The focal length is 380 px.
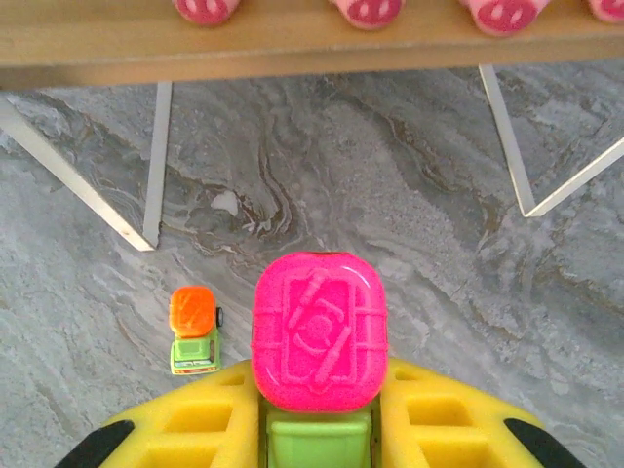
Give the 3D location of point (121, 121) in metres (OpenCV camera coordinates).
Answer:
(-0.159, -0.094, 0.314)

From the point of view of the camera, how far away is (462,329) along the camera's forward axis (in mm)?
253

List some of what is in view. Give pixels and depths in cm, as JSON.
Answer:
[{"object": "pink-topped truck", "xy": [320, 331], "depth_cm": 6.7}]

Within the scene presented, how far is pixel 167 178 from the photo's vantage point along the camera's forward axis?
0.294m

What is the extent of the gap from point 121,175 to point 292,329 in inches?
10.91

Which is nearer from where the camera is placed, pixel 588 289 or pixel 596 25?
pixel 596 25

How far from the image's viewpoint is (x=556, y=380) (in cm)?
24.2

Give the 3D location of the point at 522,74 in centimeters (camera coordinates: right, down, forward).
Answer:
(18.7, -14.3, 33.7)

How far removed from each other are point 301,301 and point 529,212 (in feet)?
0.860

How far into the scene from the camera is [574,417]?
0.766ft

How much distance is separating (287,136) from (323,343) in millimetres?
264

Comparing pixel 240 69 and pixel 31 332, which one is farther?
pixel 31 332

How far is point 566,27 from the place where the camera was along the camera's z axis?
132 millimetres

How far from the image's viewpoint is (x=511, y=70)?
1.112 ft

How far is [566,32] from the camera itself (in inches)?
5.20

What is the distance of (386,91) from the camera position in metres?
0.329

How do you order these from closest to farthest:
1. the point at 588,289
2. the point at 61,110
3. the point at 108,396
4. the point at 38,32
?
the point at 38,32 < the point at 108,396 < the point at 588,289 < the point at 61,110

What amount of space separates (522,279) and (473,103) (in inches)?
6.11
